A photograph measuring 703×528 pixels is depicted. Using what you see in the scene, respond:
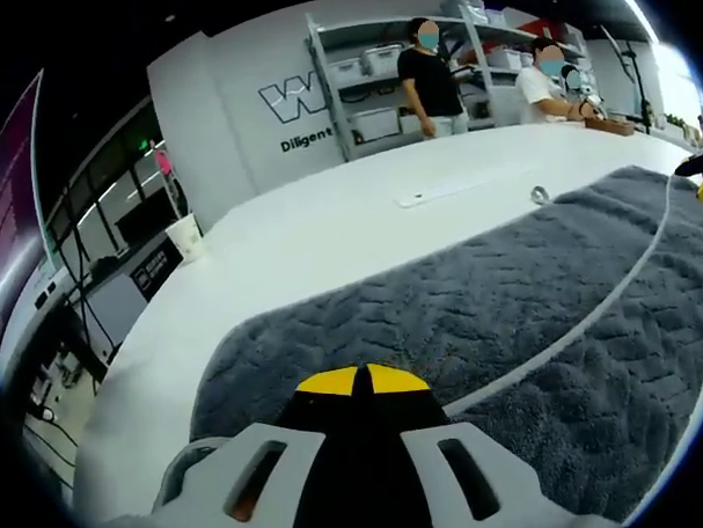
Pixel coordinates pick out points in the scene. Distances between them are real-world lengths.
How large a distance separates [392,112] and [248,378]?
2.328 metres

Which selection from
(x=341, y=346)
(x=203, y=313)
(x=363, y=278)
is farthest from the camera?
(x=203, y=313)

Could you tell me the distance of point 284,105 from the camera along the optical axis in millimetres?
2027

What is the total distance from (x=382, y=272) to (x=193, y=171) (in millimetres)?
2504

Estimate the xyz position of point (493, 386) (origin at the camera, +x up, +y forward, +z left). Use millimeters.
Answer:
(-55, 87, -63)

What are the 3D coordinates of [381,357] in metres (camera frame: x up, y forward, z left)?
(-0.050, 0.125, -0.016)

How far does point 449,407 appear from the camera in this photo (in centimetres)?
8.7

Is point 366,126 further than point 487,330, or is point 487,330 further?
point 366,126

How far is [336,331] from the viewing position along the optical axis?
152 millimetres

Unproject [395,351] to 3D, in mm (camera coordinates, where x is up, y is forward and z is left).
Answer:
(-47, 125, -23)

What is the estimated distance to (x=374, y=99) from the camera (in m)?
2.121

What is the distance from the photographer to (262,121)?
2.044 m

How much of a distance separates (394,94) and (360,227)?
2.567m

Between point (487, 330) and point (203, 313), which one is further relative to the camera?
point (203, 313)

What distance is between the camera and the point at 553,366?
0.257 ft

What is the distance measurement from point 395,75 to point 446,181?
1.840 metres

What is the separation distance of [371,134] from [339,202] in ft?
6.211

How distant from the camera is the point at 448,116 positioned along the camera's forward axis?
1.341 meters

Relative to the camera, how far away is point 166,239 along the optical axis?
180.7 centimetres

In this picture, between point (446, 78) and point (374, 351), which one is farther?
point (446, 78)

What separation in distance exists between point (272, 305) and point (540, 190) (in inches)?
12.72

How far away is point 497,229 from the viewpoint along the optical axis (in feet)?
0.631

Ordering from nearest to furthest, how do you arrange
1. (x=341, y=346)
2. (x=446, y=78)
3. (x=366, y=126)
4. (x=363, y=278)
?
(x=341, y=346)
(x=363, y=278)
(x=446, y=78)
(x=366, y=126)
